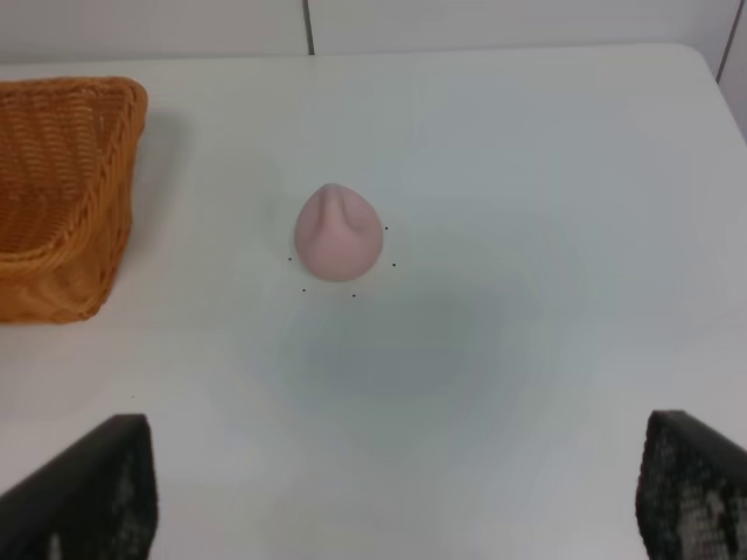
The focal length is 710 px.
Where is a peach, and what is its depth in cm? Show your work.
Pixel: (339, 233)
Edge pixels: (305, 268), (369, 203)
Size in the image = sqrt((369 - 305)^2 + (268 - 203)^2) = 91 px
Real size ≈ 6.4 cm
Distance = focal length * real size / size in the image = 710 * 6.4 / 91 = 49.9 cm
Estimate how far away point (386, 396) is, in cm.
43.7
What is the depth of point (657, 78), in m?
0.651
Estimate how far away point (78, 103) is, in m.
0.526
